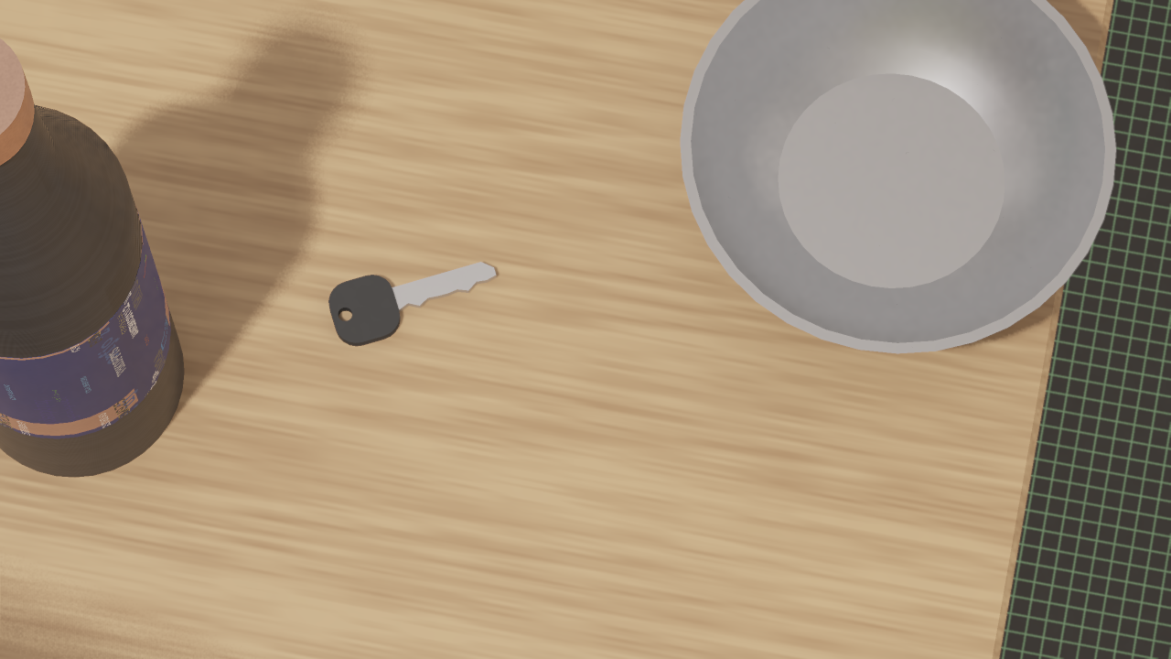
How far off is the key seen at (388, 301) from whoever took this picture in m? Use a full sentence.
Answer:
The key seen at (388, 301) lies at roughly 1.24 meters from the camera.
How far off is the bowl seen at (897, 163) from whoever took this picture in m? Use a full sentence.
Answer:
The bowl seen at (897, 163) lies at roughly 1.25 meters from the camera.
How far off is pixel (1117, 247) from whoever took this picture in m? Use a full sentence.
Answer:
Pixel (1117, 247) lies at roughly 2.14 meters from the camera.
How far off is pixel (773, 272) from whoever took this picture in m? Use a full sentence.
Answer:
Pixel (773, 272) lies at roughly 1.23 meters from the camera.
